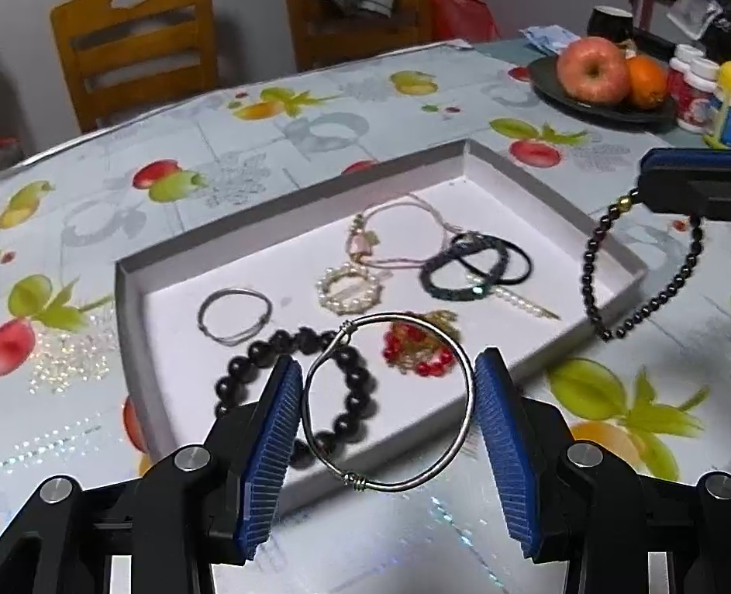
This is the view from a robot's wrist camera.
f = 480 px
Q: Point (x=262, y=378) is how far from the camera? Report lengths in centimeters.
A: 26.6
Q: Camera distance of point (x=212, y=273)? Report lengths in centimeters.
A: 32.8
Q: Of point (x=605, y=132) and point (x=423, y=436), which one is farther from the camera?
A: point (x=605, y=132)
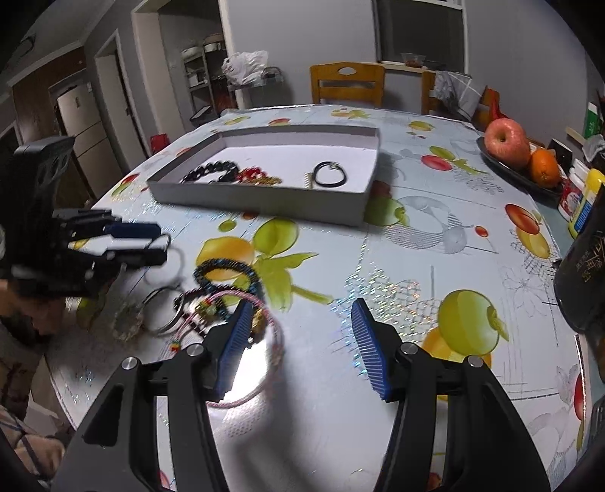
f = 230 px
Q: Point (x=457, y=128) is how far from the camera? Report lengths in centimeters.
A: 42.8
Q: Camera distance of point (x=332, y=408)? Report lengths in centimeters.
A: 10.4
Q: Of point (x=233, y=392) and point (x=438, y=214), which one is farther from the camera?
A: point (x=438, y=214)
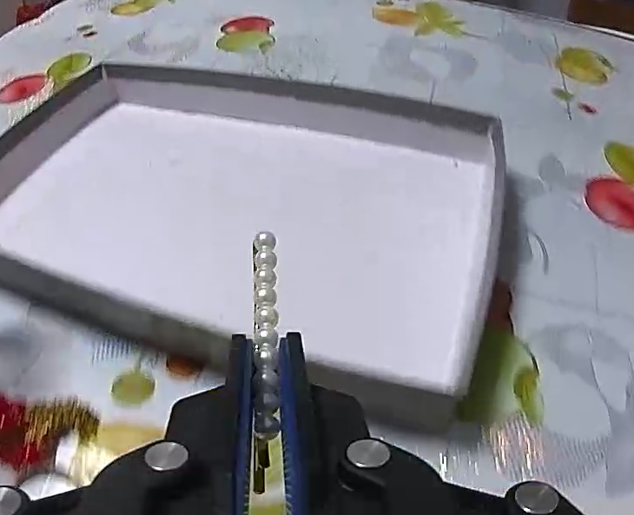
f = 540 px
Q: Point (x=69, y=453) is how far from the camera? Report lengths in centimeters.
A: 19.4
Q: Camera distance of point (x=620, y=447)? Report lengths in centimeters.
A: 19.8
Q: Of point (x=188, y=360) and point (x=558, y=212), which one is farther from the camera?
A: point (x=558, y=212)
